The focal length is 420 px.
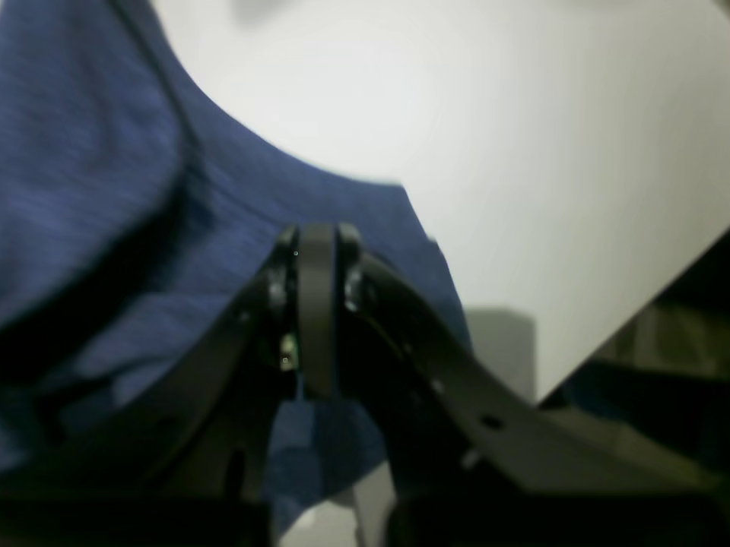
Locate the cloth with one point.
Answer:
(55, 251)

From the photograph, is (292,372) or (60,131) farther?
(60,131)

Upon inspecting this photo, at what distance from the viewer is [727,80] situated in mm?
173

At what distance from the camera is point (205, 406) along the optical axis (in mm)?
59

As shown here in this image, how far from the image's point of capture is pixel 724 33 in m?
0.17

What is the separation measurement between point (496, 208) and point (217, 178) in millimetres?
109

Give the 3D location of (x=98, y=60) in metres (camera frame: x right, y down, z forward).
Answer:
(-0.094, -0.075, 0.143)

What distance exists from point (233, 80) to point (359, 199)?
0.07 m

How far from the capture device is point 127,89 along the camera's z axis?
0.15m

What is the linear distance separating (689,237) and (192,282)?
195 mm

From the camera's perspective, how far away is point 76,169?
14.6 centimetres

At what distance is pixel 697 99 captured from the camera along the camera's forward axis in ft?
0.56

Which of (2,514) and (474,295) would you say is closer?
(2,514)

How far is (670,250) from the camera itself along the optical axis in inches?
6.59

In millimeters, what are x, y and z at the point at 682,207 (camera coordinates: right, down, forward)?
(126, -26, 169)

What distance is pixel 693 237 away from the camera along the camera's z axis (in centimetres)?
16.8

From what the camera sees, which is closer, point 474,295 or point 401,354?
point 401,354

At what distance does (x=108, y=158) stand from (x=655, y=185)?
0.21m
